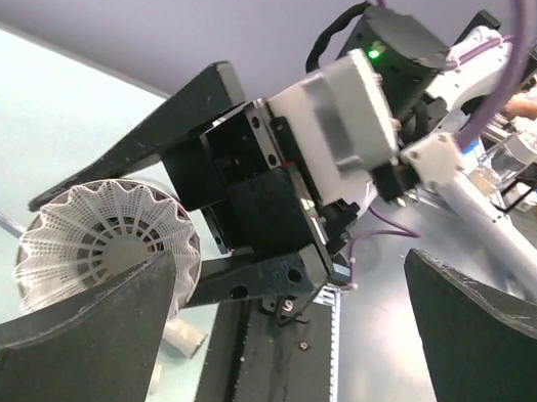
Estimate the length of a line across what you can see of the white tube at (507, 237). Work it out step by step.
True span ≈ 6.2 cm
Edges: (492, 251), (516, 229)
Span in the image = √((516 - 492)² + (251 - 229)²) = 33 px
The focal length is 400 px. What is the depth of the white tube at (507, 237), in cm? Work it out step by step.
Distance = focal length × true span / span in the image = 400 × 6.2 / 33 = 75.2 cm
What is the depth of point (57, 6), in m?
0.664
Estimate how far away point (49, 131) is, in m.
0.548
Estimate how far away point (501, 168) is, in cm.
82.2
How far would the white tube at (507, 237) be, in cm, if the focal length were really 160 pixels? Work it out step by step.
Distance = focal length × true span / span in the image = 160 × 6.2 / 33 = 30.1 cm
